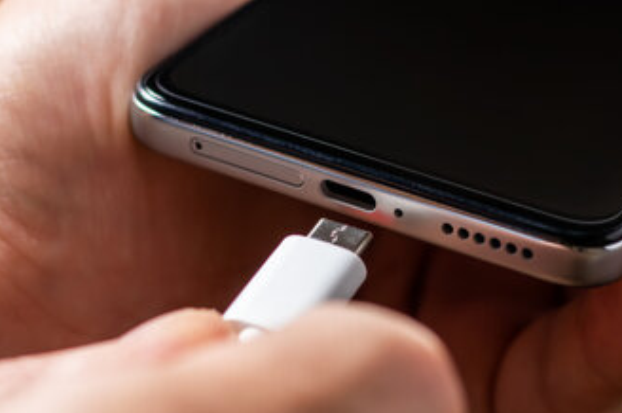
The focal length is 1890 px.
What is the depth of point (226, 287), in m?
0.29
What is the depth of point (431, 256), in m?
0.29
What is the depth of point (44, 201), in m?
0.28
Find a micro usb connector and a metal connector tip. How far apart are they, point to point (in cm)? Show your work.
Micro usb connector: pixel (302, 279), depth ≈ 22.3 cm
Metal connector tip: pixel (342, 235), depth ≈ 23.9 cm
Gap across the image ≈ 0.8 cm
Depth gap = 23.9 - 22.3 = 1.6 cm
Straight-line distance = sqrt(gap across the image^2 + depth gap^2) = sqrt(0.8^2 + 1.6^2) = 1.8 cm
